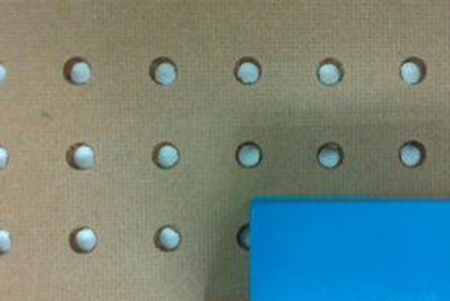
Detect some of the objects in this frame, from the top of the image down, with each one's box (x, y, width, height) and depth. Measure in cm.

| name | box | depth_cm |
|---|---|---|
| white plastic part | [238, 61, 22, 23] | 15.2 |
| white plastic part | [400, 61, 21, 24] | 15.4 |
| white plastic part | [71, 61, 21, 23] | 14.9 |
| white plastic part | [154, 63, 23, 22] | 15.1 |
| white plastic part | [318, 64, 23, 21] | 15.3 |
| white plastic part | [400, 143, 21, 23] | 15.5 |
| white plastic part | [74, 145, 21, 24] | 15.1 |
| white plastic part | [158, 145, 20, 22] | 15.2 |
| white plastic part | [238, 145, 22, 22] | 15.3 |
| white plastic part | [318, 146, 23, 21] | 15.4 |
| white plastic part | [0, 148, 8, 21] | 15.0 |
| white plastic part | [159, 227, 21, 22] | 15.3 |
| white plastic part | [76, 229, 20, 22] | 15.1 |
| white plastic part | [0, 230, 11, 23] | 15.1 |

